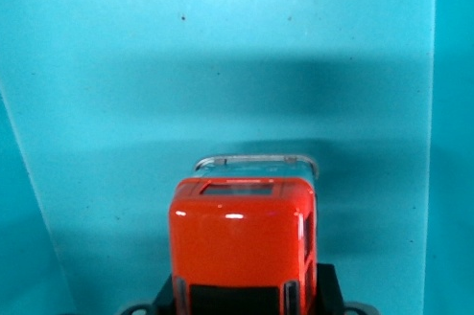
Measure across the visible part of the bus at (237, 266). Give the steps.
Real size ~ 4.4 cm
Endpoints: (172, 266), (316, 266)
Apparent size = 316 - 172 = 144 px
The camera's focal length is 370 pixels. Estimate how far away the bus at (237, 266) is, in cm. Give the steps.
Depth = focal length * real size / apparent size = 370 * 4.4 / 144 = 11.3 cm
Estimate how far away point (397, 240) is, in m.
0.222
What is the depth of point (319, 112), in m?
0.196
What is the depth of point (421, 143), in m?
0.204
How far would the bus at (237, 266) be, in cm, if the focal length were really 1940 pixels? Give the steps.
Depth = focal length * real size / apparent size = 1940 * 4.4 / 144 = 59.3 cm
